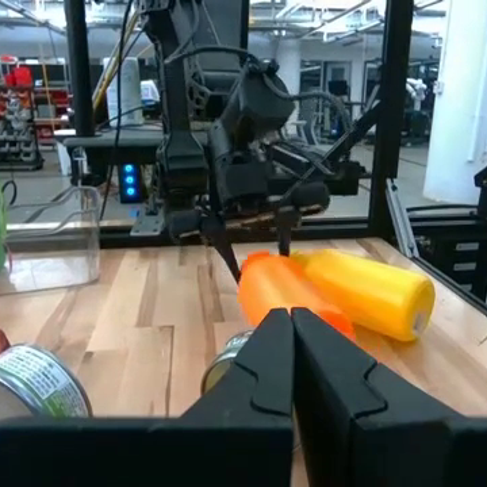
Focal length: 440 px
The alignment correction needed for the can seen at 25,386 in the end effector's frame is 14.8 cm left and 11.3 cm down.
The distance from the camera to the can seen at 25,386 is 26.3 cm.
